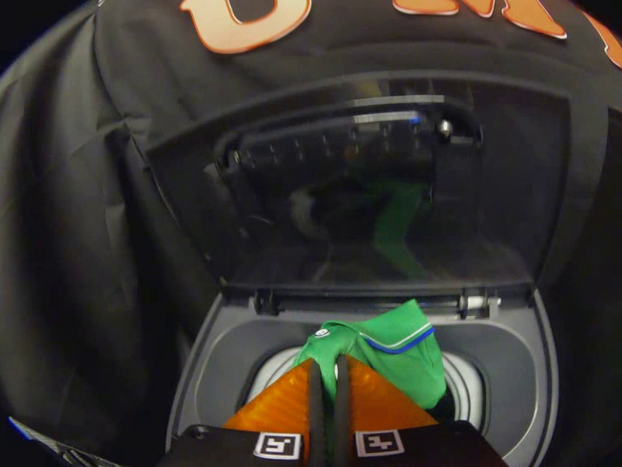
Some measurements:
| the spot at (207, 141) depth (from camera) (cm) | 21 |
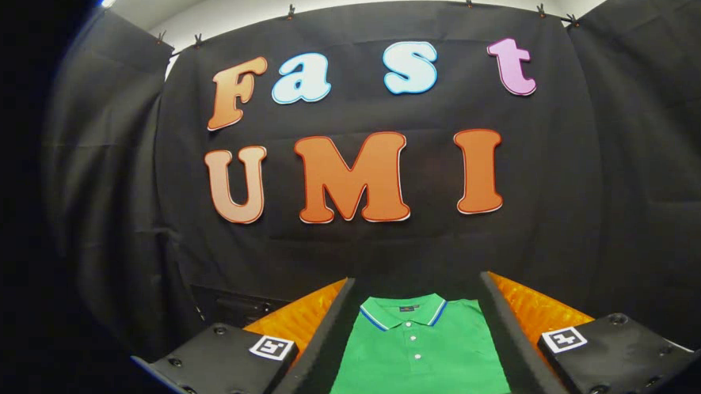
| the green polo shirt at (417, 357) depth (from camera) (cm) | 32 |
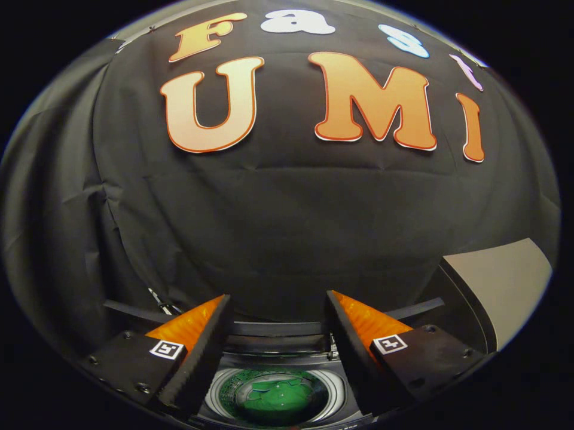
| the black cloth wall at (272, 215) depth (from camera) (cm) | 54 |
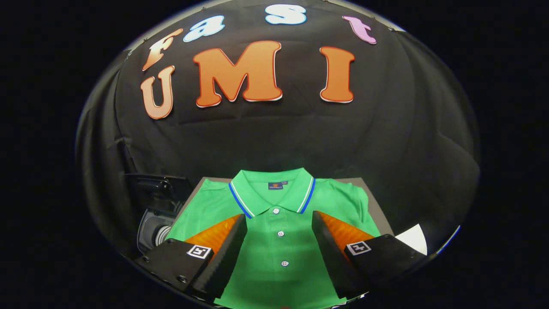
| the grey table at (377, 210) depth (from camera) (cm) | 26 |
